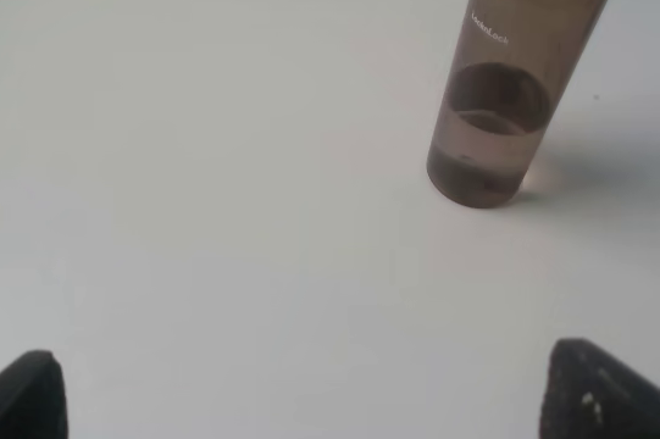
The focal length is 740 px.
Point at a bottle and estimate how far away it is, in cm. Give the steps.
Location: (514, 55)
Opposite edges: (461, 27), (577, 61)
Apparent size = √((577 − 461)² + (61 − 27)²) = 121 px
Actual size ≈ 6.0 cm
Distance = focal length × actual size ÷ apparent size = 740 × 6.0 ÷ 121 = 36.7 cm
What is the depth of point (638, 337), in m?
0.412
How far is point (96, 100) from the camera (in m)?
0.504
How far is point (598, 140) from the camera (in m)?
0.508
